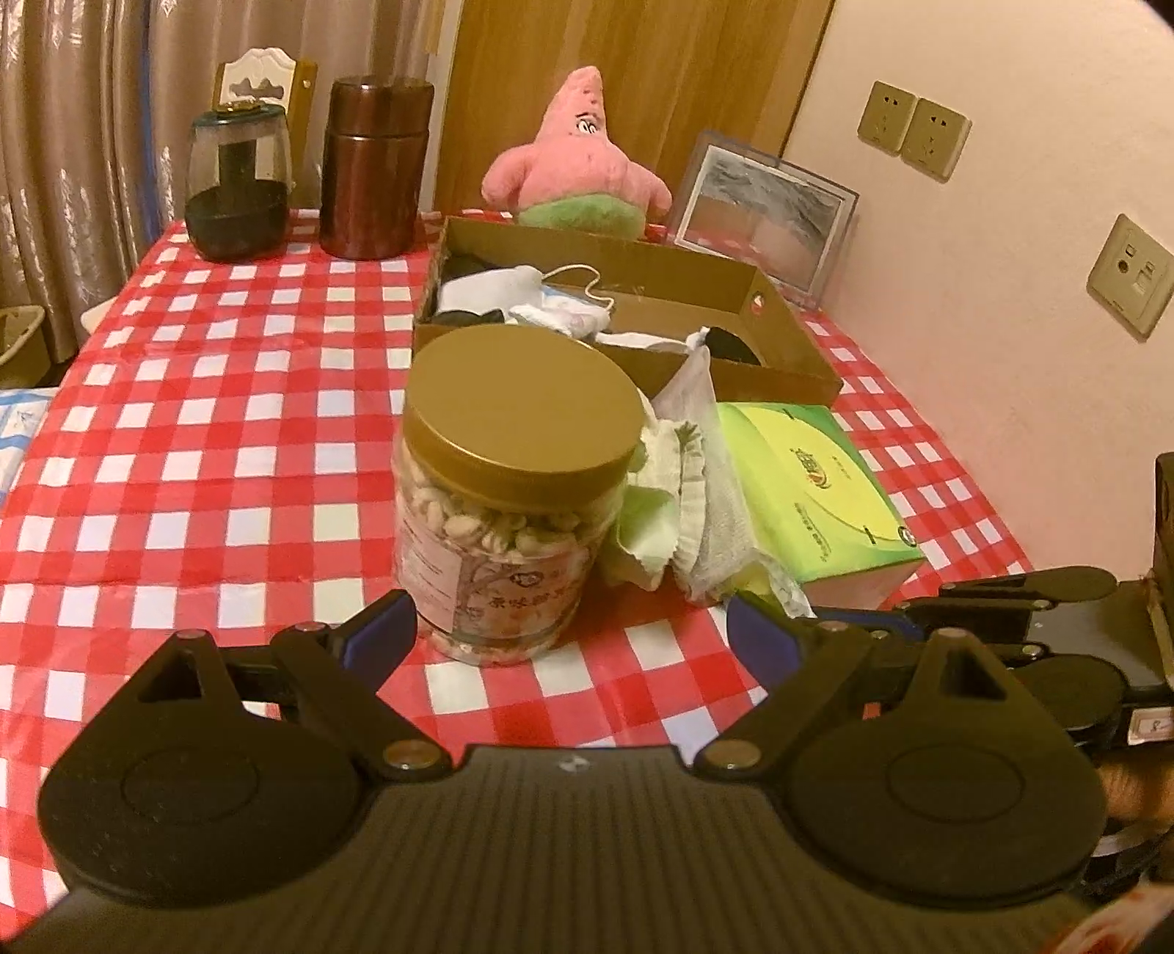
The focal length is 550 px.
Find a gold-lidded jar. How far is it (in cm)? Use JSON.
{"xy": [519, 439], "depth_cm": 18.6}
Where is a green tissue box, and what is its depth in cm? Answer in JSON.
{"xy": [821, 514], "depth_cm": 25.9}
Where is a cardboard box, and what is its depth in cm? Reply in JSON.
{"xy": [666, 289], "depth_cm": 56.7}
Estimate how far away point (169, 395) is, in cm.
33.1
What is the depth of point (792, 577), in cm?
23.8
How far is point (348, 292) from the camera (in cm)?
47.8
